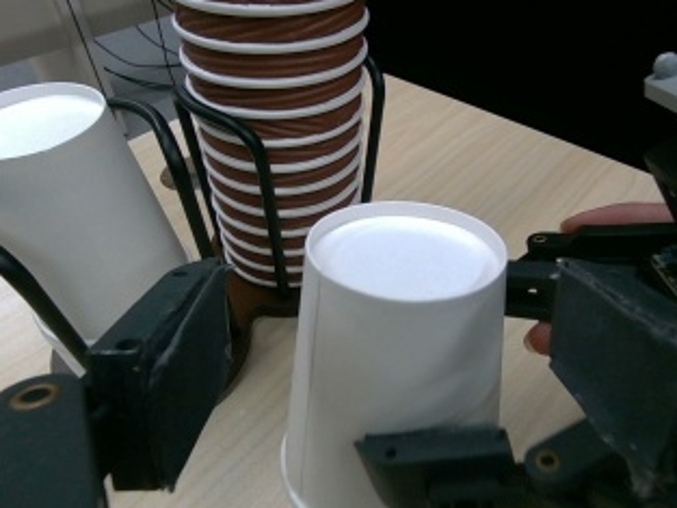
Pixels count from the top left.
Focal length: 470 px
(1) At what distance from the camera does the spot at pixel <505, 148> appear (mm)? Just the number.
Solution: 407
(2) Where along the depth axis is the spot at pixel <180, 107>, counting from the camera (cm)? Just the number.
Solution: 23.2
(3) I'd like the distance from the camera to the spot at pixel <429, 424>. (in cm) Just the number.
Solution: 12.1
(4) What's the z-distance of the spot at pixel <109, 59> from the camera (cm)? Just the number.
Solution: 187.9
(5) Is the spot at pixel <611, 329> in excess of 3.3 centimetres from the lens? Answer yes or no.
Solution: Yes.
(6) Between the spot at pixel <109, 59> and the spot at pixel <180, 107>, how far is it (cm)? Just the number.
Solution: 197.3
